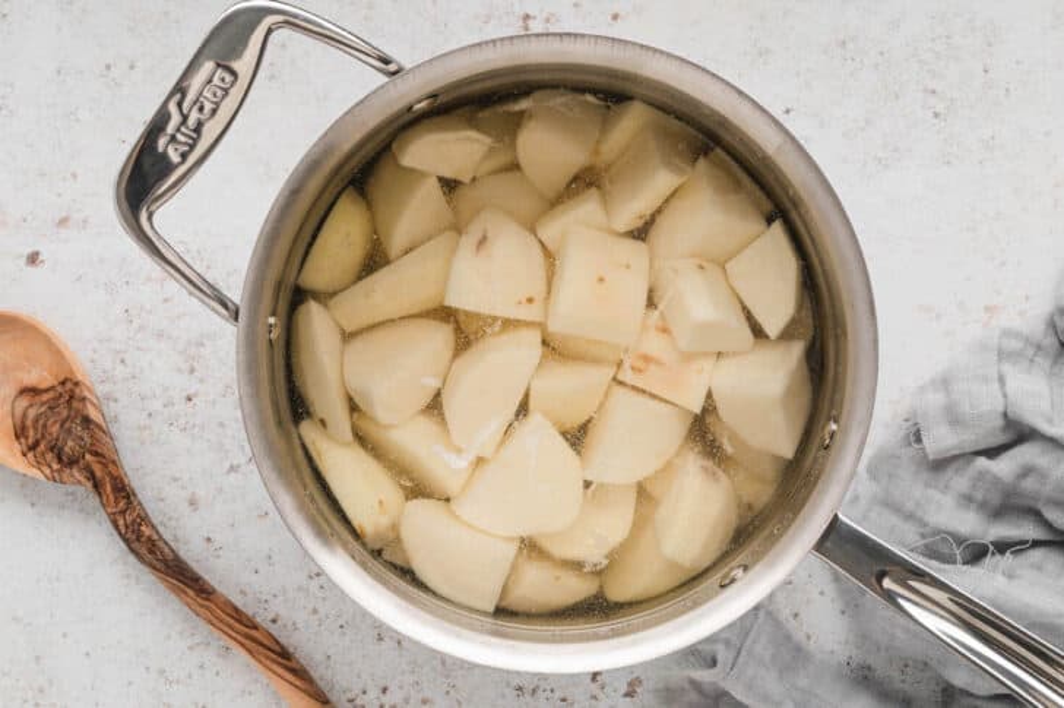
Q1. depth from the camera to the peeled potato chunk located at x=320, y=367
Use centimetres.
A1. 56.1 centimetres

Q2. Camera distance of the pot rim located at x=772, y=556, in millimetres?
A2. 545 millimetres

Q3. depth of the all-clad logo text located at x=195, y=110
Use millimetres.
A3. 531 millimetres

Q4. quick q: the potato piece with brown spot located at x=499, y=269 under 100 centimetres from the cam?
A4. yes

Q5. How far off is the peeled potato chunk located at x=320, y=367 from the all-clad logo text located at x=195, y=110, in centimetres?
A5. 9.6 centimetres

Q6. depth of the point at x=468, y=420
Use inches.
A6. 22.0 inches

